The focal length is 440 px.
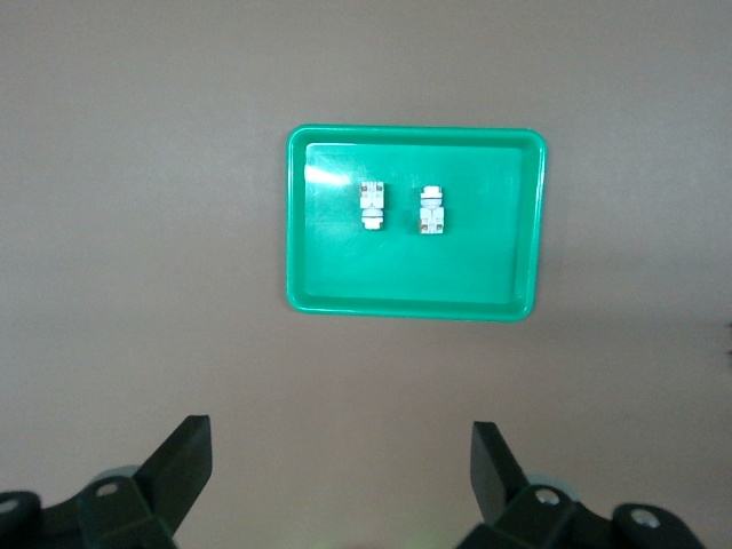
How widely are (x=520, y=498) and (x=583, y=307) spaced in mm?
577

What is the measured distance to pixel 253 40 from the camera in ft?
1.916

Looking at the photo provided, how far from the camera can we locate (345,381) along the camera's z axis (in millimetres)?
654

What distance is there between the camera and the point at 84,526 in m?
0.094

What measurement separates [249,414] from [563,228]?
0.528 m

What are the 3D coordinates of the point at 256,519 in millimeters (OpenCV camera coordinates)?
(-179, 382, 699)

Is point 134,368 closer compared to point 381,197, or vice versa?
point 381,197

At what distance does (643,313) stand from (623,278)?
2.33 inches

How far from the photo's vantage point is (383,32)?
1.887 feet

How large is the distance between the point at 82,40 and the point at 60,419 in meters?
0.557

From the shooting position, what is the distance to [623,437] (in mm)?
647

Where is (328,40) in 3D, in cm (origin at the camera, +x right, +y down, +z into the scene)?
(-5.4, -31.4, 58.0)

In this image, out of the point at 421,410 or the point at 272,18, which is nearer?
the point at 272,18

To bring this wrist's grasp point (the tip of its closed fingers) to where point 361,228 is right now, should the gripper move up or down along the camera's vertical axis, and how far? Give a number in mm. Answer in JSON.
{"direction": "up", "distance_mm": 133}

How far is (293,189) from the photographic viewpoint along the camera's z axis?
0.597 m

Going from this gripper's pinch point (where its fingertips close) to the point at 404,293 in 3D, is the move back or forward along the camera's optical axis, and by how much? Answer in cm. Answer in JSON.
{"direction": "forward", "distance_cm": 46.5}

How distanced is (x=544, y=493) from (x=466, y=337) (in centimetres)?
53.9

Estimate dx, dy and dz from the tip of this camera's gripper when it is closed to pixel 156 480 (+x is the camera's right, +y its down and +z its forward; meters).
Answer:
(-0.045, -0.010, -0.050)

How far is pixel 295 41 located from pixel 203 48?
0.125 meters

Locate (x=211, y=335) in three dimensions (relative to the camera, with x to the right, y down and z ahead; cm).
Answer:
(-23.4, 8.3, 65.3)

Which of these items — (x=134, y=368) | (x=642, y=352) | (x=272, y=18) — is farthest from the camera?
(x=134, y=368)

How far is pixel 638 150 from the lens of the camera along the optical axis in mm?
583

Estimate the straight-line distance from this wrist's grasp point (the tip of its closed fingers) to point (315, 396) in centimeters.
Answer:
51.3

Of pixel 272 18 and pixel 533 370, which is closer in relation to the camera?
pixel 272 18

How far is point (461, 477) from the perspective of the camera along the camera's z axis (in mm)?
669

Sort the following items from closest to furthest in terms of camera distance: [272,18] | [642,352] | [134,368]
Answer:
[272,18], [642,352], [134,368]

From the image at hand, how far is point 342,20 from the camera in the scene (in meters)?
0.575
